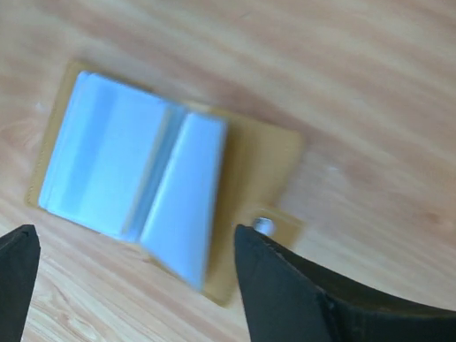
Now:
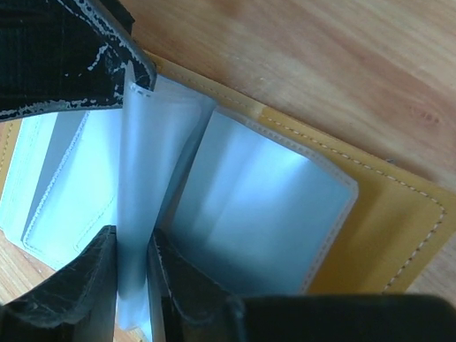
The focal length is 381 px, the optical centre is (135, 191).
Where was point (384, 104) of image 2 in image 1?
[221, 95]
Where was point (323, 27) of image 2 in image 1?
[187, 62]
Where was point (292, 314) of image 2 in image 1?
on the gripper
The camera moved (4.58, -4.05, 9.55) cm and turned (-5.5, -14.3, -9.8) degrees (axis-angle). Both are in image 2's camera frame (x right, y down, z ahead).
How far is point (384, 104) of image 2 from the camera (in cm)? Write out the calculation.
Same point in image 1: (221, 95)
Lens distortion: small
Without the rotation = (221, 95) rotated by (5.5, 14.3, 9.8) degrees = (355, 70)
Disparity in y = 70 - 104 = -34 px
Pixels from centre = 70 - 191 = -121 px
Depth = (focal length * move down - pixels from centre * move ahead) / disparity = (381 * (-4.05) - (-121) * 9.55) / (-34) = (-1543.05 - (-1155.55)) / (-34) = -387.5 / (-34) = 11.4 cm
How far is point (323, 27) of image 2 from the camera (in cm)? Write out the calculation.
Same point in image 1: (187, 62)
Lens distortion: small
Without the rotation = (187, 62) rotated by (5.5, 14.3, 9.8) degrees = (321, 29)
Disparity in x = 321 - 323 = -2 px, too small to triangulate
Depth: about 11.5 cm
